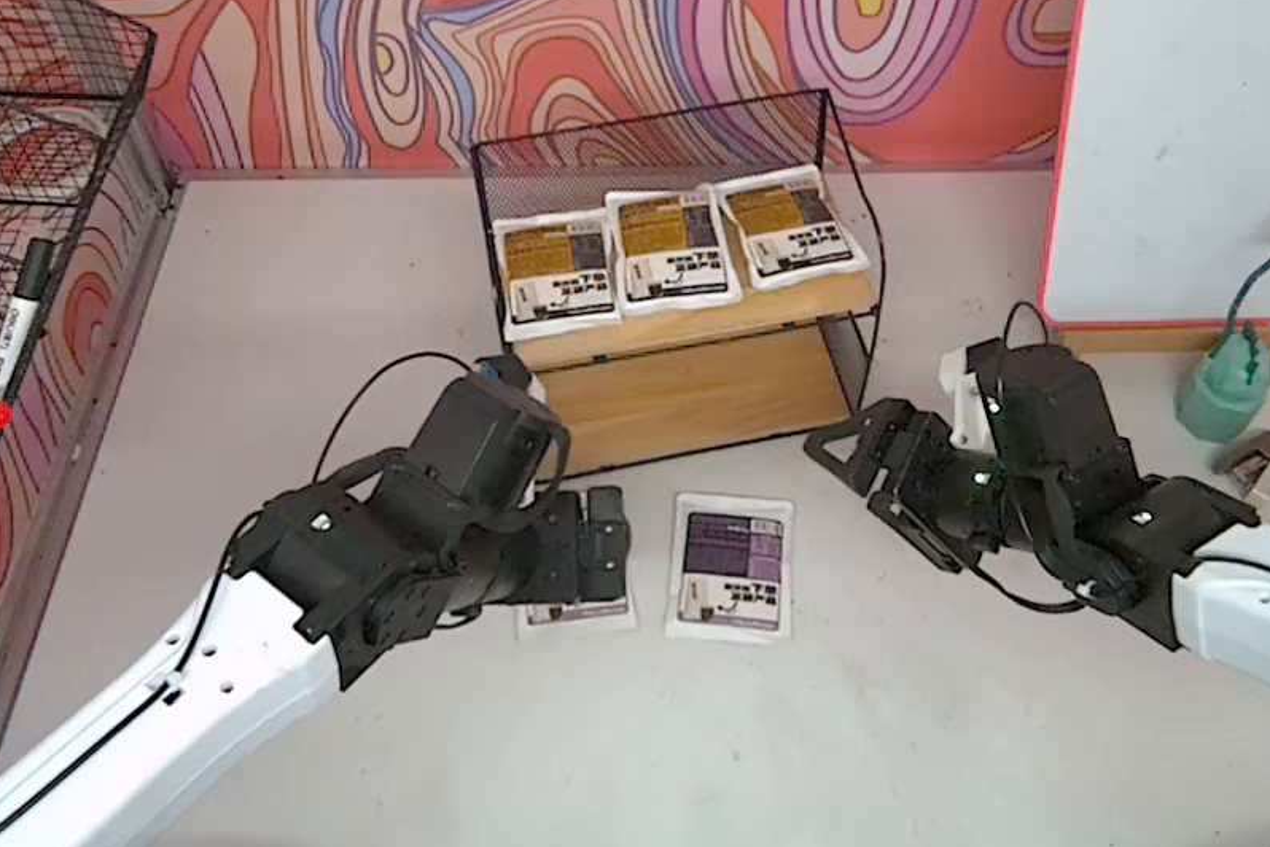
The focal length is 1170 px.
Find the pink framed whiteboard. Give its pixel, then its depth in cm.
(1203, 113), 96.3 cm
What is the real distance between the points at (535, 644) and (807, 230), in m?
0.39
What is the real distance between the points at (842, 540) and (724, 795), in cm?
22.3
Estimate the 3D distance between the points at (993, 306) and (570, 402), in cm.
41.7
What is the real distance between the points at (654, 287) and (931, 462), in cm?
26.2
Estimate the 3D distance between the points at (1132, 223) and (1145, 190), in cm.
3.2
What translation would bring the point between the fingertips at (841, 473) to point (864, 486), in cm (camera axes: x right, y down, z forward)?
0.2, -0.6, -9.0
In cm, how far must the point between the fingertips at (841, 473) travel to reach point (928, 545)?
9.5
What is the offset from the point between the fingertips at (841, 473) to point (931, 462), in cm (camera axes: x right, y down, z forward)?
4.4, -2.2, -9.0
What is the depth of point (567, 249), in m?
0.92
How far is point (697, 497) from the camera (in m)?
0.97
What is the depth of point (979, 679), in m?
0.89
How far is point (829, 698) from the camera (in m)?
0.88
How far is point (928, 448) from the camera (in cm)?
74.8
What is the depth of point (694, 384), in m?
1.05
